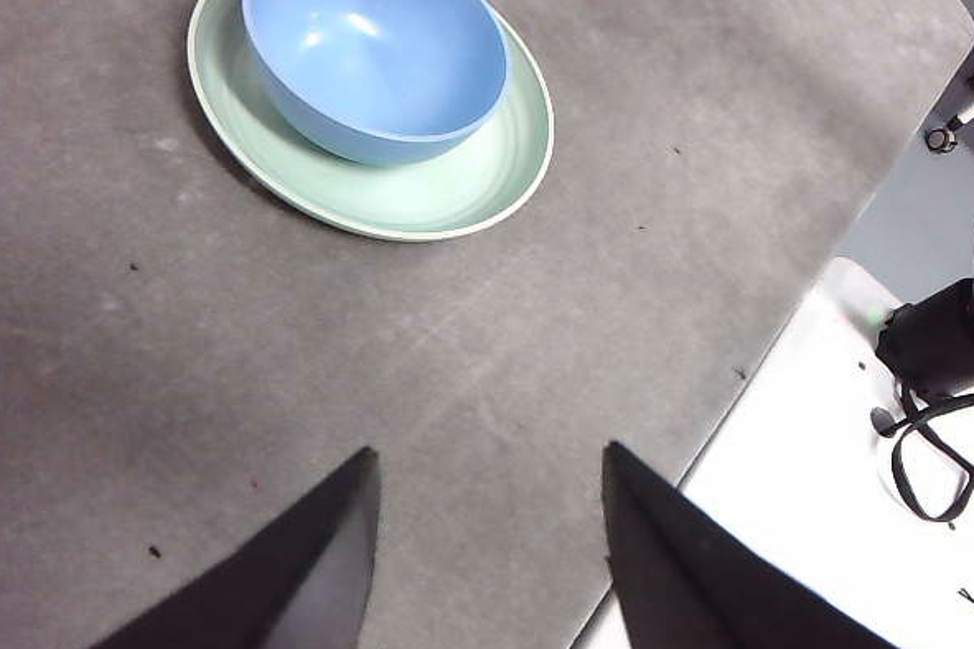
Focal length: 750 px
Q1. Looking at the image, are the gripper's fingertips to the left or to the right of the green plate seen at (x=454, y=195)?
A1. right

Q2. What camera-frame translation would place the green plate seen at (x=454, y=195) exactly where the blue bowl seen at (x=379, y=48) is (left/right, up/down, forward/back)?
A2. left by 4.4 cm / up by 8.8 cm / forward by 2.1 cm

